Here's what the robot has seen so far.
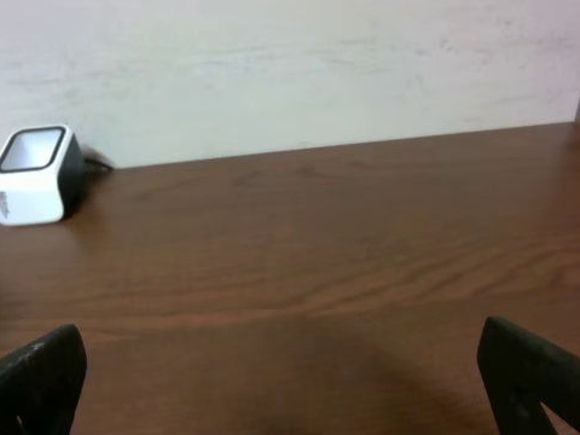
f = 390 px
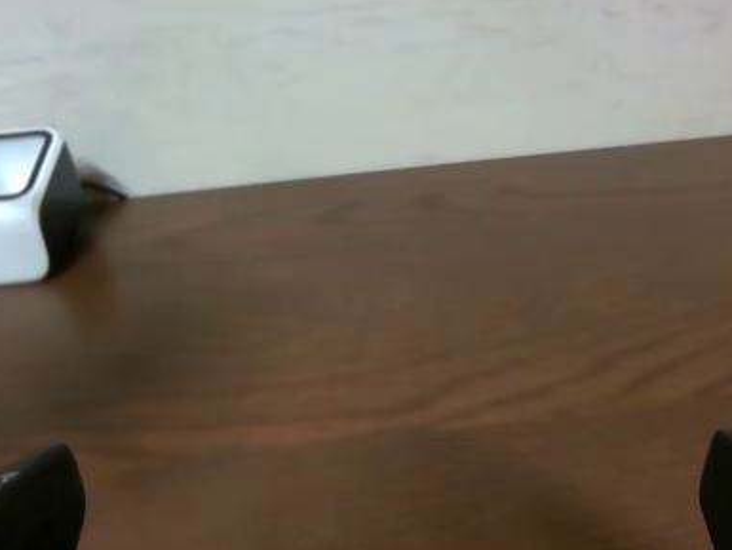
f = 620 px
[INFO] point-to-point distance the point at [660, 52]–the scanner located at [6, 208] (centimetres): 58.4
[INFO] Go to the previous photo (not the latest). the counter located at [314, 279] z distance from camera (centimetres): 35.9
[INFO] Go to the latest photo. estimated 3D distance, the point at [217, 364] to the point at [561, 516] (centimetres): 21.6
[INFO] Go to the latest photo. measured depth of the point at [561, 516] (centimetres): 26.9
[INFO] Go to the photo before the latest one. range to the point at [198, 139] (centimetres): 59.1
